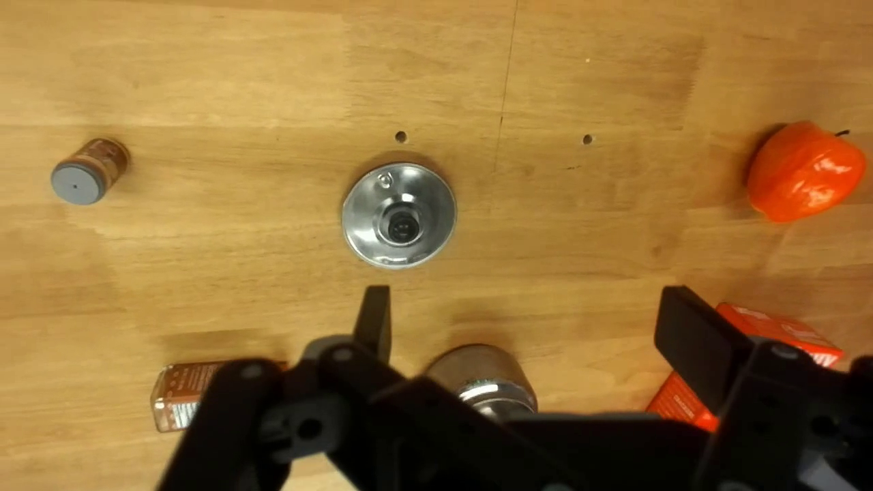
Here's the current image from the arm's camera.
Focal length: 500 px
Prompt: Now determine: the teapot @ <485, 379> or the small grey-capped jar @ <92, 171>, which is farther from the camera? Tell me briefly.
Response: The teapot is deeper.

